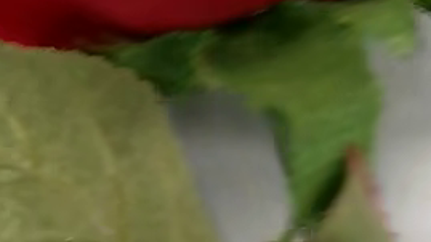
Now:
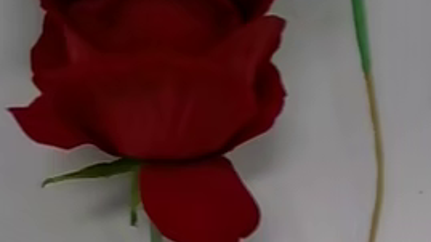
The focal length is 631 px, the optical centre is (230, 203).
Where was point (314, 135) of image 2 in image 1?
out of view
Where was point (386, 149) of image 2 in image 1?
out of view
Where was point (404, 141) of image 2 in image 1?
out of view
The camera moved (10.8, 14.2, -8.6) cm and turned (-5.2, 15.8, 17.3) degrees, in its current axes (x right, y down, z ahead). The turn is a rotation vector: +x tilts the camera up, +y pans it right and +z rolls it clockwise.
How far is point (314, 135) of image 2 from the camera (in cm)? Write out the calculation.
Match in image 1: out of view, so can't triangulate
Depth by eye ≈ 26.0 cm
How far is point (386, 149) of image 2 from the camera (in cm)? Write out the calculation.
Match in image 1: out of view, so can't triangulate
Depth by eye ≈ 27.1 cm
